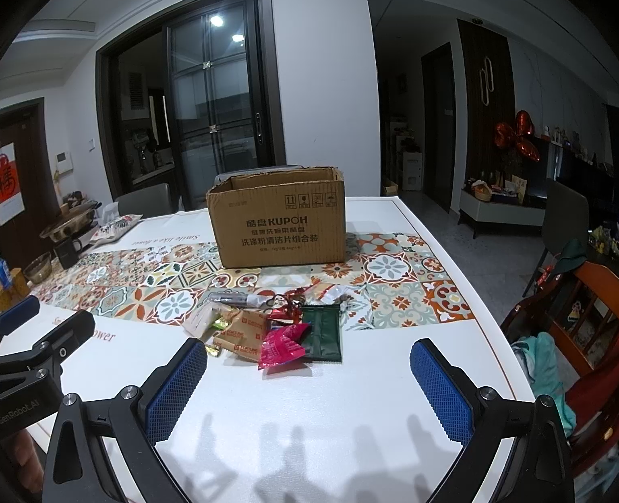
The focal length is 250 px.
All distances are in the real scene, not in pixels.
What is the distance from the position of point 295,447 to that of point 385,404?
9.9cm

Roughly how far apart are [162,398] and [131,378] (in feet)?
0.935

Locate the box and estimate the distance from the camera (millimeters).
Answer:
(279, 218), 406 millimeters

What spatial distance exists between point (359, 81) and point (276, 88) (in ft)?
1.643

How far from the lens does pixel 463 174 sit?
7.110 feet

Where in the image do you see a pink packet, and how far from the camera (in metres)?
(283, 347), 0.250 metres

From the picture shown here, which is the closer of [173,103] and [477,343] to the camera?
[477,343]

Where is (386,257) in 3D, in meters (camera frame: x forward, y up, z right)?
(0.458, -0.011, 0.147)

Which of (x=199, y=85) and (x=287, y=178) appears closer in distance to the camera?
(x=287, y=178)

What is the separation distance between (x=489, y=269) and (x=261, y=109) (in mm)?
2027

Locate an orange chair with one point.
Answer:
(587,311)

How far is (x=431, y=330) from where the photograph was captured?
0.943 ft

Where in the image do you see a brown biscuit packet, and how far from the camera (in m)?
(245, 337), 0.268 m

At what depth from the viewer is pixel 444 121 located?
7.942 ft

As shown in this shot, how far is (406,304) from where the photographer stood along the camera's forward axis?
13.31 inches

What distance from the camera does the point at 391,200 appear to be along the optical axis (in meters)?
0.764

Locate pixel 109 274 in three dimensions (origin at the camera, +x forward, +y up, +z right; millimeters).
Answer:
(489, -52, -518)

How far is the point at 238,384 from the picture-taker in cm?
24.3

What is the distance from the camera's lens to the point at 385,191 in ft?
5.170

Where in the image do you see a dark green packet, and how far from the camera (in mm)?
(323, 335), 292 mm

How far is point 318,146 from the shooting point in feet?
4.740

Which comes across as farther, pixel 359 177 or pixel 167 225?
pixel 359 177
